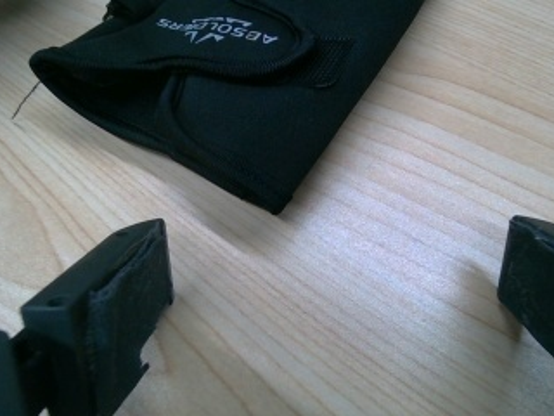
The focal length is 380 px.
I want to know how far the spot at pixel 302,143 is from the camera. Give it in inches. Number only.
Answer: 4.0
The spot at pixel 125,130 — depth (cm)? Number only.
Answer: 11.9
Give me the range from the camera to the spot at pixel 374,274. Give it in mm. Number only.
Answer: 101
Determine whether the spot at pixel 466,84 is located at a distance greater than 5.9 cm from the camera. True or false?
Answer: True.
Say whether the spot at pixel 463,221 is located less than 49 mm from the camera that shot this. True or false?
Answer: False.
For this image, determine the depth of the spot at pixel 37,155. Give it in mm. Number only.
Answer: 126
